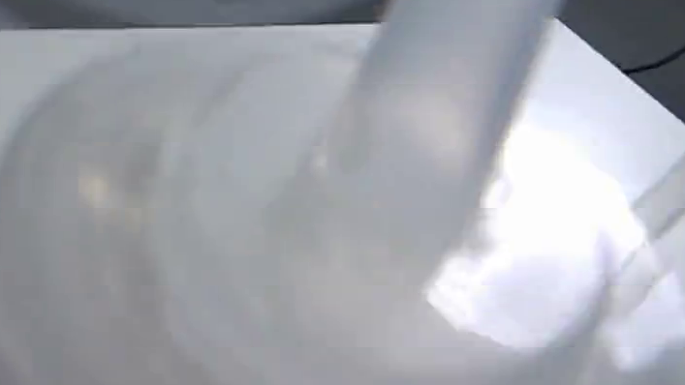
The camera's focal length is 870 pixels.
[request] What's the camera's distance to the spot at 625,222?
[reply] ~35.7 centimeters
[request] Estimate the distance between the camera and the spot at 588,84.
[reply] ~47.5 centimeters
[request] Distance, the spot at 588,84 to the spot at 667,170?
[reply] ~7.1 centimeters
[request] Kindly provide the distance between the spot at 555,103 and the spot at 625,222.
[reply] ~10.1 centimeters
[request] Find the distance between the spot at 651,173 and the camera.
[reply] ~41.7 centimeters
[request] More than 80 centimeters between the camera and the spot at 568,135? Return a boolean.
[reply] false
